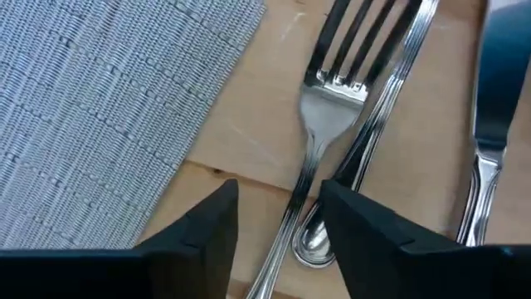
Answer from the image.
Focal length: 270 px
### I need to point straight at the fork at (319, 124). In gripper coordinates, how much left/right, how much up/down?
12mm to the right; 27mm up

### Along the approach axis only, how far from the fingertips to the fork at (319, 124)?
8mm

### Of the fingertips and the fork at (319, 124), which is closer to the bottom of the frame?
the fingertips

